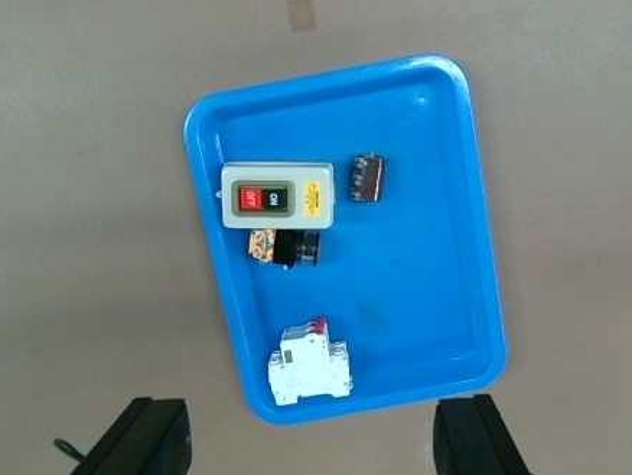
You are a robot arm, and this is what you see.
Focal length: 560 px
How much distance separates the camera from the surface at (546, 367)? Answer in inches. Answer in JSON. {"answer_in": 22.8}
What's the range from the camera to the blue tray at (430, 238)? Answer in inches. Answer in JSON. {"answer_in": 21.8}
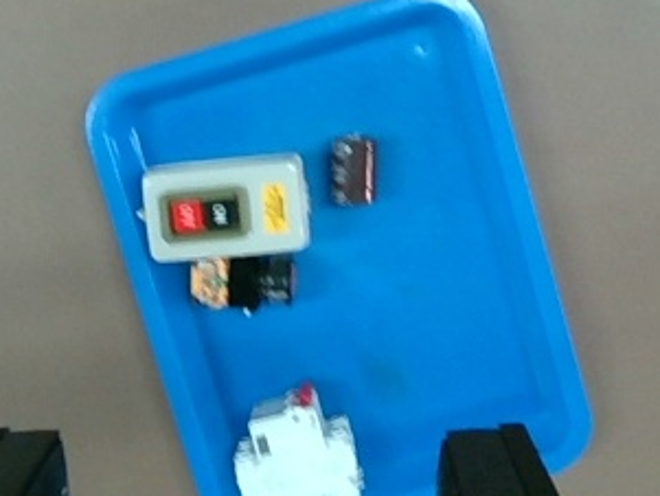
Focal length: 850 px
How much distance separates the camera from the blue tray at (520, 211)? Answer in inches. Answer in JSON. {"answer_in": 21.5}
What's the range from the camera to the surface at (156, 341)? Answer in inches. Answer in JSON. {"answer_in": 22.1}
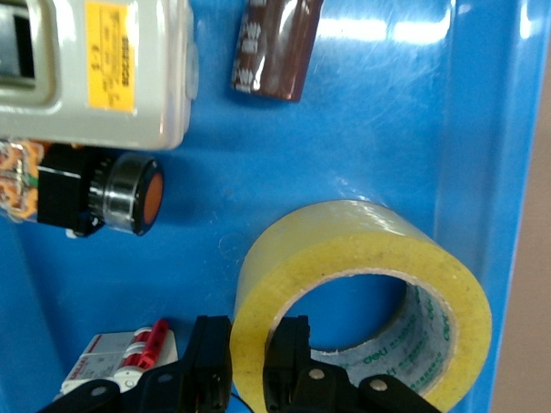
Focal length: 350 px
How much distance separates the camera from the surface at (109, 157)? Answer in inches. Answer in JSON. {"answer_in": 5.7}
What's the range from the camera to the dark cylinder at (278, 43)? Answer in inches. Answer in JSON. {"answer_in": 5.3}
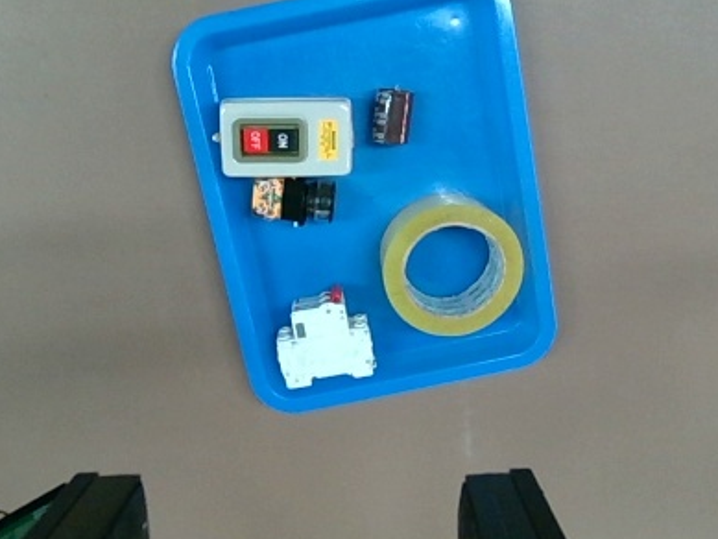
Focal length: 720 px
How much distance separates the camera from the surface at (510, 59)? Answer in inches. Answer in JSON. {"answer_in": 21.6}
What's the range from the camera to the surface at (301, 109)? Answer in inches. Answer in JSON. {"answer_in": 20.8}
